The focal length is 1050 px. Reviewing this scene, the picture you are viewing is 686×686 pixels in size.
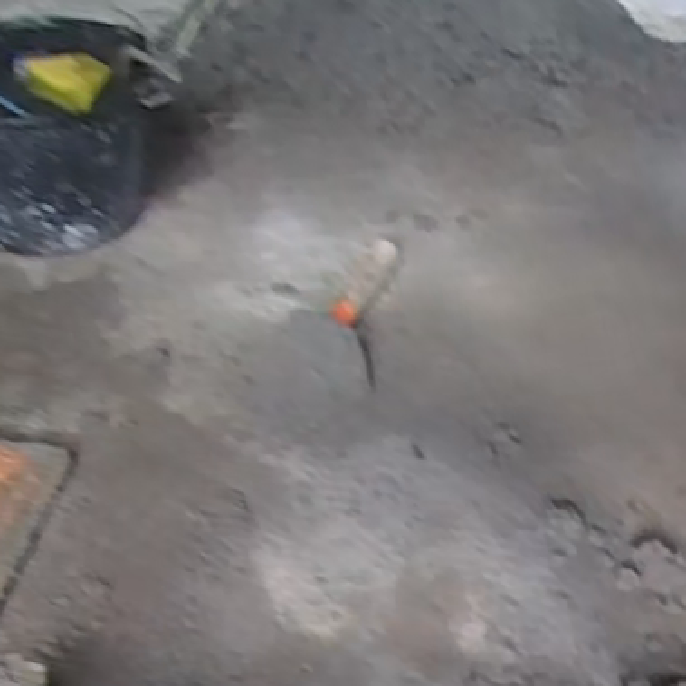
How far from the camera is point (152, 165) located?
127.3 centimetres

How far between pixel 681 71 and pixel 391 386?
2.877 ft

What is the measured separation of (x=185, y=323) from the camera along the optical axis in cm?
103.2

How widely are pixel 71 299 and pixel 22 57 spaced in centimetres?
32.6

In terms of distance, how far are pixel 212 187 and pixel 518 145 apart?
403mm

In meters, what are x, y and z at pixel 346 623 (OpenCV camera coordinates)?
(0.003, 0.197, 0.732)

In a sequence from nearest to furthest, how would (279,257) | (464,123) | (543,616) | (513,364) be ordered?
(543,616)
(513,364)
(279,257)
(464,123)

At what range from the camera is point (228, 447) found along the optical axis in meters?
0.877

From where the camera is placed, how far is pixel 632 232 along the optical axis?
123.5 centimetres

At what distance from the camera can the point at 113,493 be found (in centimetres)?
81.9

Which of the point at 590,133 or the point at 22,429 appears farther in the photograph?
the point at 590,133

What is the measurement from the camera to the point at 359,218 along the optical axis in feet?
3.971

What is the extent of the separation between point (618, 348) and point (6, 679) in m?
0.696

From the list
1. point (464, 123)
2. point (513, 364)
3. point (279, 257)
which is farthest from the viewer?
point (464, 123)

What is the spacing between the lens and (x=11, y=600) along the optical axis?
2.380 feet

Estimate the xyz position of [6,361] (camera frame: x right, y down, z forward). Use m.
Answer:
(-0.314, 0.017, 0.966)

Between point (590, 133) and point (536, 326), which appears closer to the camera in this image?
point (536, 326)

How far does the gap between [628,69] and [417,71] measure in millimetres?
332

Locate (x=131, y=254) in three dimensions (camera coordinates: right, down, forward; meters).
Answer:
(-0.228, -0.095, 1.126)

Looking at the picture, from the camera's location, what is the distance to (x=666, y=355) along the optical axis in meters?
1.040

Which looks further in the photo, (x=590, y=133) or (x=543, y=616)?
(x=590, y=133)

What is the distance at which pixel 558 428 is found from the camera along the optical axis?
3.030 ft

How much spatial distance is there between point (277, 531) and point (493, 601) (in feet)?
0.552
